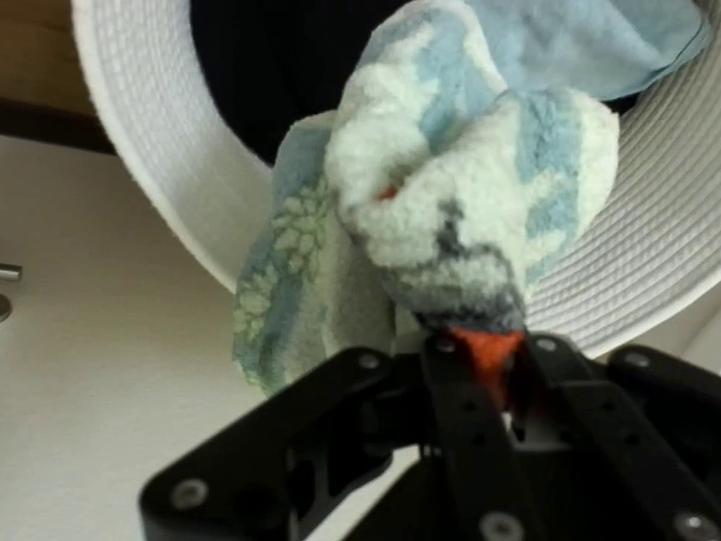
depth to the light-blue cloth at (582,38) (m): 0.34
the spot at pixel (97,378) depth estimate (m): 0.65
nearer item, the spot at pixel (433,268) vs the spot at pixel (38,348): spot at pixel (433,268)
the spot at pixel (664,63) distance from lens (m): 0.37
